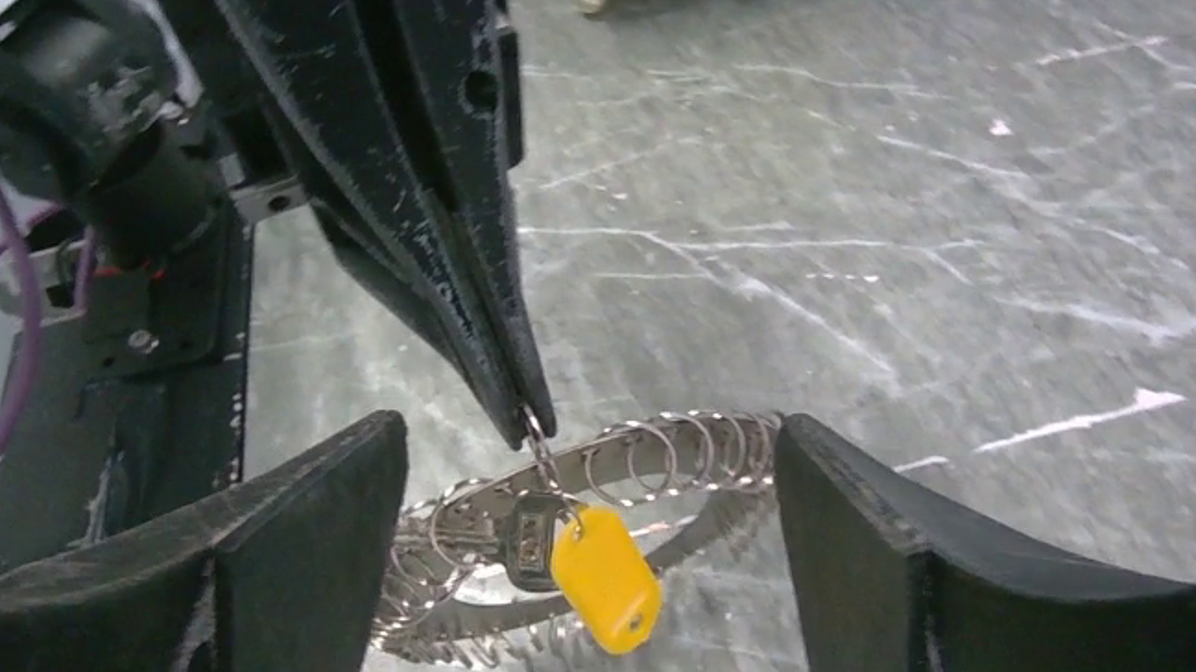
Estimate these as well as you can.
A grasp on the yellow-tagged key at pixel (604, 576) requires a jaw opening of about 20 mm.
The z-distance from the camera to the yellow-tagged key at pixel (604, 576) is 190 mm.
